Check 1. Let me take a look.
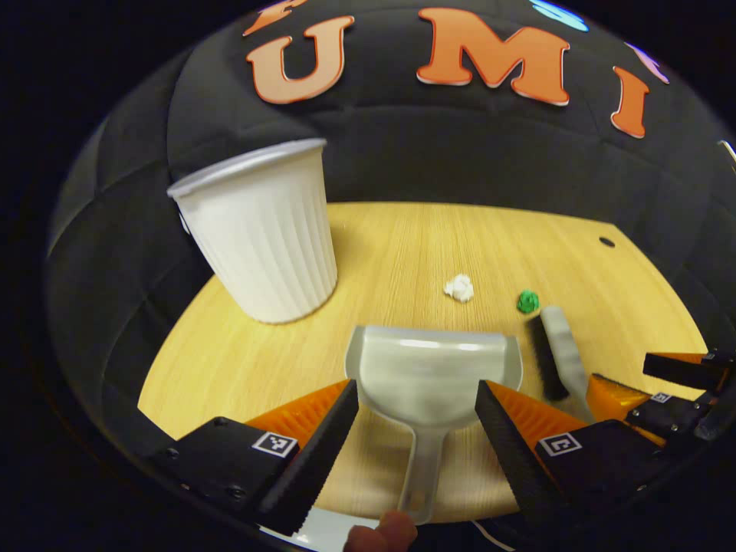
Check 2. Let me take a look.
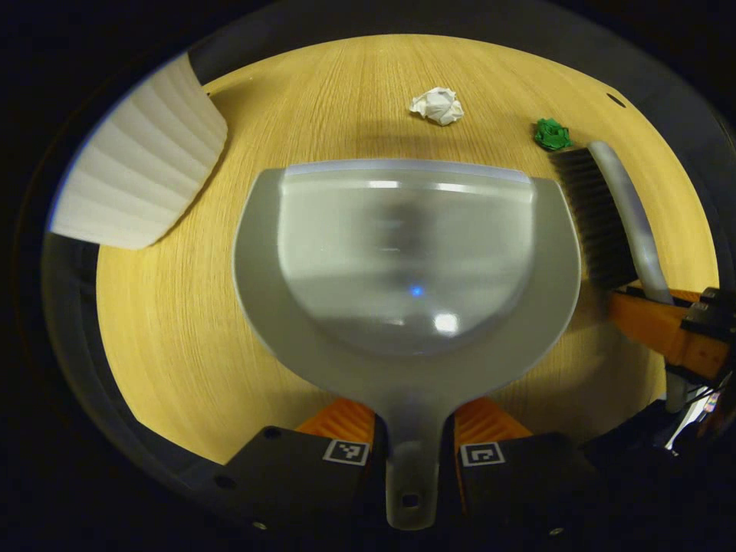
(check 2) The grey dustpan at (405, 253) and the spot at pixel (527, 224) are 9 cm apart.
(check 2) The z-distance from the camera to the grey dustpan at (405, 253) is 16 cm.
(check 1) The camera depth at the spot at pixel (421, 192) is 53 cm.
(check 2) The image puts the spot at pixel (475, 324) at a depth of 14 cm.
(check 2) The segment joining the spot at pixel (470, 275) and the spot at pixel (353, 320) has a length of 8 cm.
